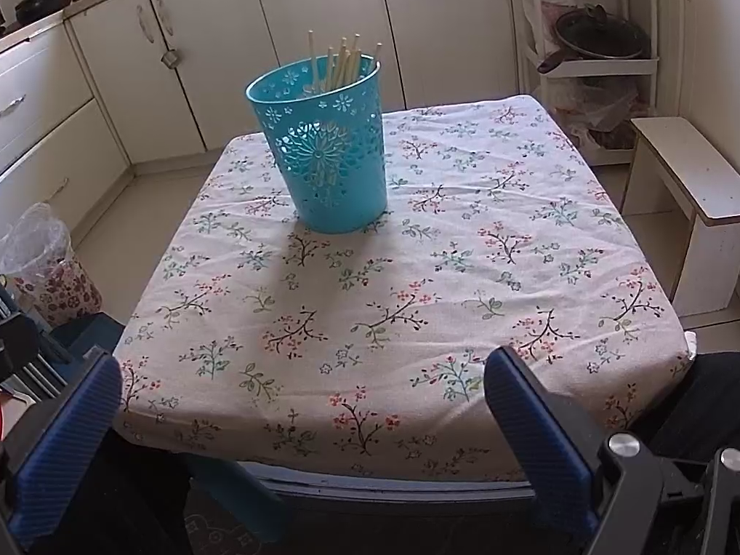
Tip to tip, the holder measures about 195 mm.
From the image, the width of the holder is estimated at 112 mm.
